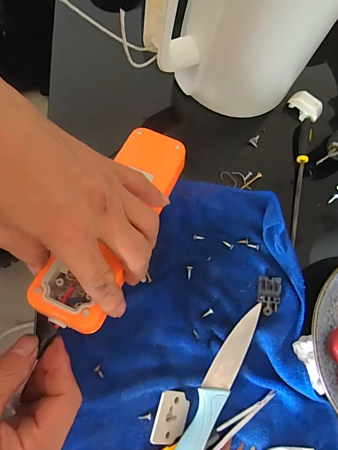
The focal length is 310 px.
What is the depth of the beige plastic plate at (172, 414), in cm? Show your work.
Opposite edges: (177, 391), (164, 445)
Physical span ~ 4.7 cm
Span in the image = sqrt((177 - 164)**2 + (445 - 391)**2) = 56 px
Distance = focal length * physical span / span in the image = 310 * 4.7 / 56 = 26.0 cm
